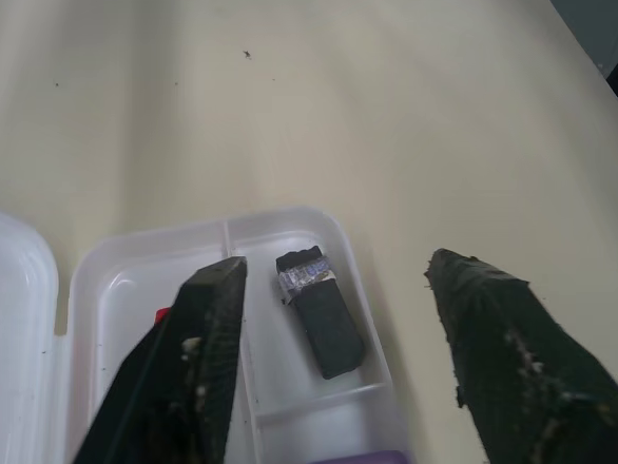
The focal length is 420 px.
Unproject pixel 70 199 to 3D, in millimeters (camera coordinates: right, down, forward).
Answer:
(-90, -12, 155)

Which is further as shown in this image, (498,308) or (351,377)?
(351,377)

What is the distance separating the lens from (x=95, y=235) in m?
0.15

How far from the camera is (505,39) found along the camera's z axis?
8.07 inches

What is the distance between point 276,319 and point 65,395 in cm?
6.6

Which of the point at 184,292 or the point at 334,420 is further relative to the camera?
the point at 334,420

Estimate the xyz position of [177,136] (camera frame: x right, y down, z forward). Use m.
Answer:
(-0.054, -0.040, 0.172)

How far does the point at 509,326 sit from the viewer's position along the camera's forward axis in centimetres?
6.8

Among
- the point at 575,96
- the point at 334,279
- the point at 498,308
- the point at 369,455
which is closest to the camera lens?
the point at 498,308

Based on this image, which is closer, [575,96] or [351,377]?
[351,377]

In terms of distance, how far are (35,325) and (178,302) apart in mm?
87

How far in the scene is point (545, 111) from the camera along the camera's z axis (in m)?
0.18

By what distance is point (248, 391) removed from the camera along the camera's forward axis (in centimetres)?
12.4

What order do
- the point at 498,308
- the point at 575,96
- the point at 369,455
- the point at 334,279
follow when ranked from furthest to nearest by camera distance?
the point at 575,96, the point at 334,279, the point at 369,455, the point at 498,308

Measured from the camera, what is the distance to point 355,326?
0.422ft

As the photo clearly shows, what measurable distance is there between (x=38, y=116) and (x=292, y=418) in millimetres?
163

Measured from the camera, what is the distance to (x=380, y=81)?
0.620 feet

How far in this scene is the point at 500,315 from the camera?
2.77 inches

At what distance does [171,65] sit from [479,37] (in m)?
0.15

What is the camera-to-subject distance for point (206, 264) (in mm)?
142

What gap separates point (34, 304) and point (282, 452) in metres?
0.09

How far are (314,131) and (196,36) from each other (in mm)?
85

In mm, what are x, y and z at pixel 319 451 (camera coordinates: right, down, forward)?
(3, 62, 116)
